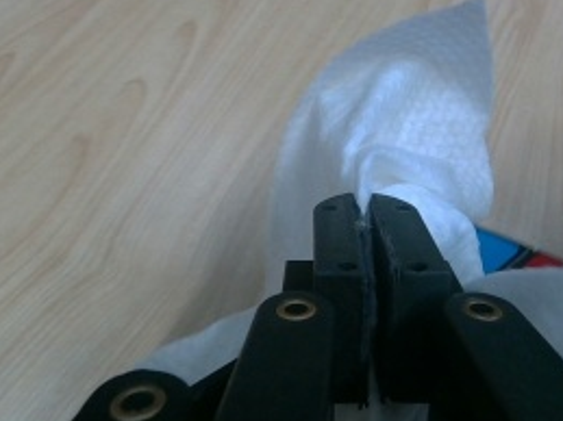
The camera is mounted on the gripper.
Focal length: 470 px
Distance of the white tissue at 422,122 from the lens? Report lengths in cm. Tell me briefly.
Maybe 15.1 centimeters.
How far off is pixel 377,387 from whoever took this picture? Report lengths in cm. Tell me briefly.
About 8.3 centimeters from the camera.
How much farther than pixel 74,179 is pixel 309,79 from the camera? Report lengths in cm. Tell me briefly.
by 3.7 centimeters
